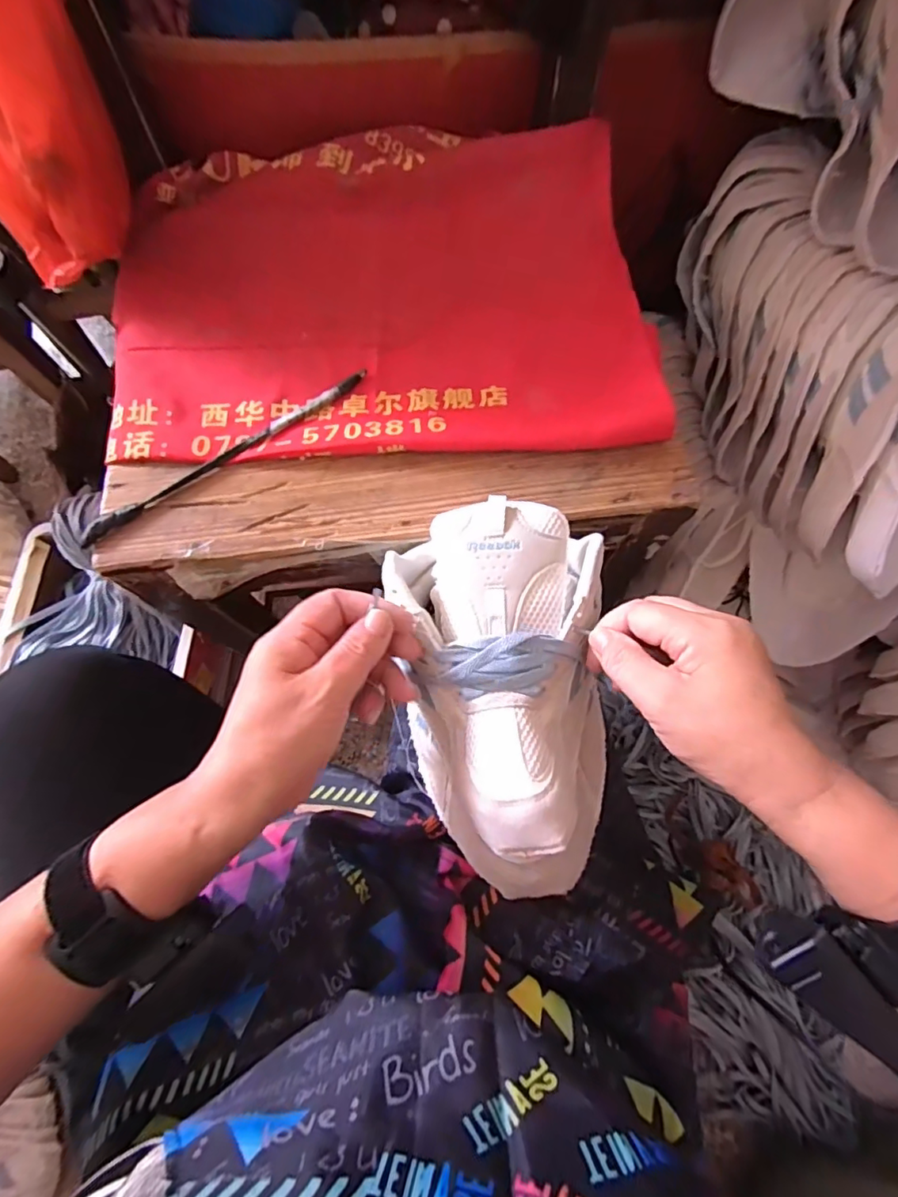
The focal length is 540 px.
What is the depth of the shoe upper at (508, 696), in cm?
33.1
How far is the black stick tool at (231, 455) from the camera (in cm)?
39.0
